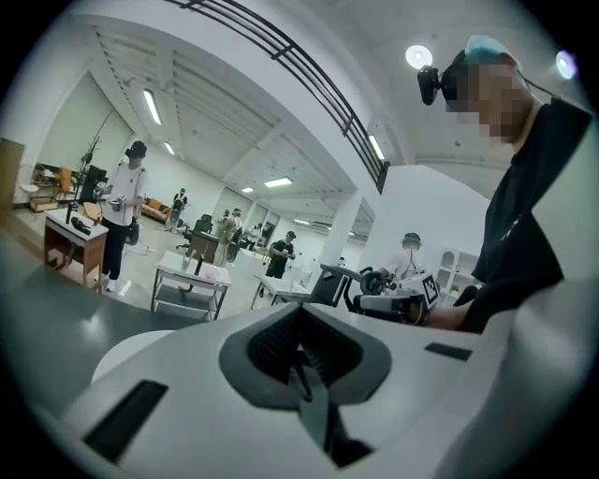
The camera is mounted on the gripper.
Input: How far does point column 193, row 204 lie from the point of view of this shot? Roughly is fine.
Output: About 471 cm.
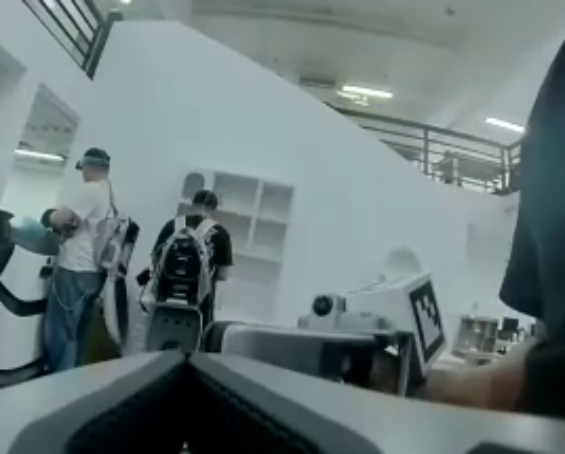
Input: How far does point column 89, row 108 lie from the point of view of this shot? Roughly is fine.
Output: About 280 cm.
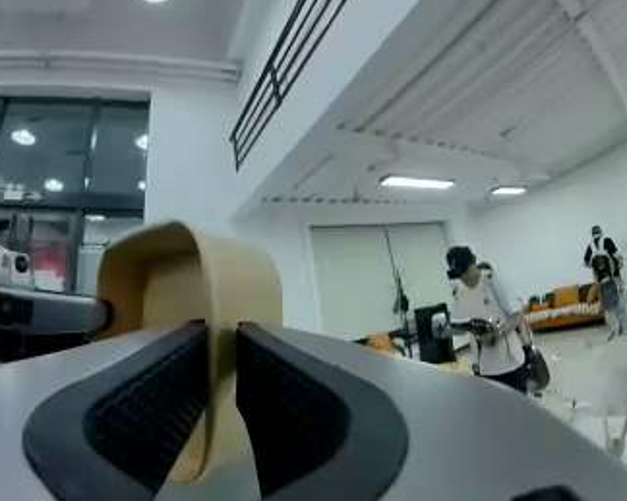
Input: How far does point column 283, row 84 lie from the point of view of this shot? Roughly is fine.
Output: About 261 cm.
